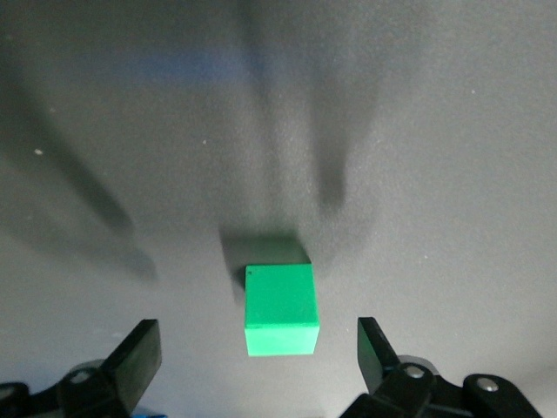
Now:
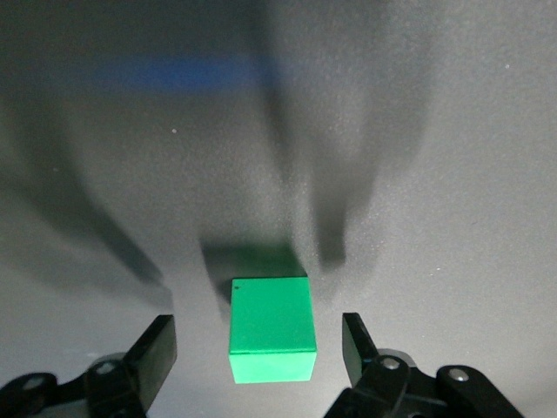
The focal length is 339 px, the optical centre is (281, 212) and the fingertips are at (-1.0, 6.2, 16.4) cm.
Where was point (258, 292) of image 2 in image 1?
[269, 277]
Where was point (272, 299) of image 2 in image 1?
[281, 282]
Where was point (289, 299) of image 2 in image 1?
[296, 283]
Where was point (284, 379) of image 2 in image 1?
[291, 352]
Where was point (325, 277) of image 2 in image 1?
[326, 264]
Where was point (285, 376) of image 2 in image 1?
[292, 349]
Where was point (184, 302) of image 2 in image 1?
[202, 286]
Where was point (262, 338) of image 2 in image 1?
[272, 315]
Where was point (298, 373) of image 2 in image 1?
[303, 346]
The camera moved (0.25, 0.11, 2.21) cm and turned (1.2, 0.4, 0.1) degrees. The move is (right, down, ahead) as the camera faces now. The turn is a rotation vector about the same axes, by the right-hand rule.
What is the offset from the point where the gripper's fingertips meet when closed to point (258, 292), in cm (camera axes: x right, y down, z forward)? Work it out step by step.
In image 1: (269, 277)
Lens distortion: small
With the camera's turn undone = (269, 277) rotated by (-1.2, -0.4, -0.1) degrees = (267, 284)
Parallax in x = 267 − 258 = 9 px, too small to triangulate
Depth ≈ 14.8 cm
Right of the camera = (x − centre x) × depth / focal length = (258 − 281) × 14.8 / 339 = -1.0 cm
Down from the camera = (y − centre y) × depth / focal length = (292 − 212) × 14.8 / 339 = 3.5 cm
Offset = (right, down, depth) − fingertips = (-1.0, 3.5, 14.8) − (-1.0, 6.2, 16.4) = (0.0, -2.7, -1.6) cm
Between the fingers? no
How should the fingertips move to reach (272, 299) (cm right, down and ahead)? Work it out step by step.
In image 1: (281, 282)
Lens distortion: small, but the point shifts too little to triangulate reliably
Depth ≈ 14.6 cm
Right of the camera = (x − centre x) × depth / focal length = (272 − 281) × 14.6 / 339 = -0.4 cm
Down from the camera = (y − centre y) × depth / focal length = (299 − 212) × 14.6 / 339 = 3.7 cm
Offset = (right, down, depth) − fingertips = (-0.4, 3.7, 14.6) − (-1.0, 6.2, 16.4) = (0.6, -2.5, -1.8) cm
Between the fingers? no
